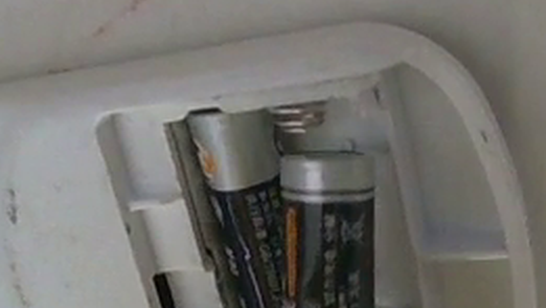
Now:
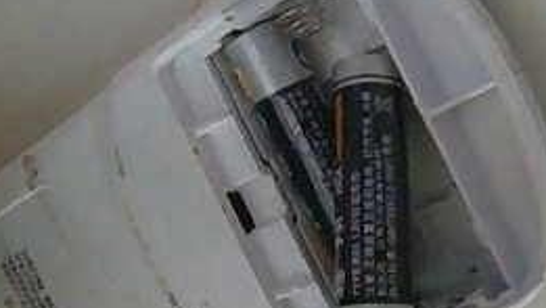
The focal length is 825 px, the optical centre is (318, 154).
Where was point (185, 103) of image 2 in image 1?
[124, 169]
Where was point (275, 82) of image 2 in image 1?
[245, 174]
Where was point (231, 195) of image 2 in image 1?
[156, 279]
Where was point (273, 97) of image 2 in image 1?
[240, 192]
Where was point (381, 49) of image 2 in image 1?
[375, 158]
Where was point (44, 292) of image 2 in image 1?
out of view
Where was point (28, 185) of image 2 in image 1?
out of view
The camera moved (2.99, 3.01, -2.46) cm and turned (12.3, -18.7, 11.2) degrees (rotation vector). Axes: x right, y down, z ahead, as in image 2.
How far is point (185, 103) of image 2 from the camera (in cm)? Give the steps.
Same point in image 1: (124, 169)
Lens distortion: small
Corrected for the turn = (124, 169) rotated by (-12.3, 18.7, -11.2) degrees = (419, 359)
Disparity in y = 359 - 103 = 256 px
Pixels from centre = 359 - 154 = 205 px
Depth = (focal length * move down - pixels from centre * move ahead) / disparity = (825 * 3.01 - 205 * (-2.46)) / 256 = (2483.25 - (-504.3)) / 256 = 2987.55 / 256 = 11.7 cm
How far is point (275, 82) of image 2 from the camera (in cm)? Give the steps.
Same point in image 1: (245, 174)
Lens distortion: small
Corrected for the turn = (245, 174) rotated by (-12.3, 18.7, -11.2) degrees = (543, 346)
Disparity in x = 543 - 275 = 268 px
Pixels from centre = 543 - 318 = 225 px
Depth = (focal length * move right - pixels from centre * move ahead) / disparity = (825 * 2.99 - 225 * (-2.46)) / 268 = (2466.75 - (-553.5)) / 268 = 3020.25 / 268 = 11.3 cm
